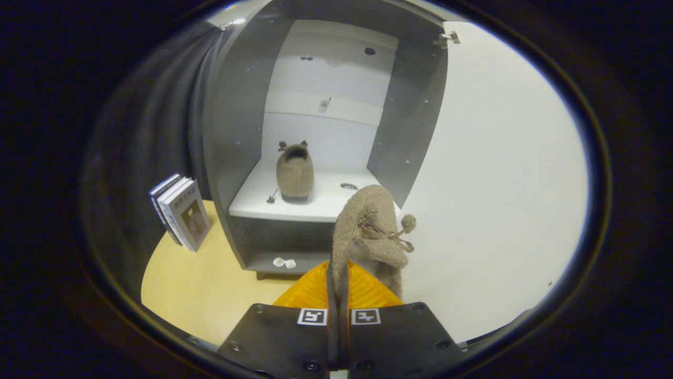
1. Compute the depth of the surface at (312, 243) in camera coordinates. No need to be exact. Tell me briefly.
It's about 467 mm away.
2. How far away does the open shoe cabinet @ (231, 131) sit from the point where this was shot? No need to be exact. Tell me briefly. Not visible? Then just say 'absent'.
About 210 mm.
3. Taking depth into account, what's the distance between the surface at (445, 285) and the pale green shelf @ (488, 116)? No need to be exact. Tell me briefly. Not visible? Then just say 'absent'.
absent
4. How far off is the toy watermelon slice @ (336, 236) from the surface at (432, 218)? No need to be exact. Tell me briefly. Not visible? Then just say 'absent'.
absent
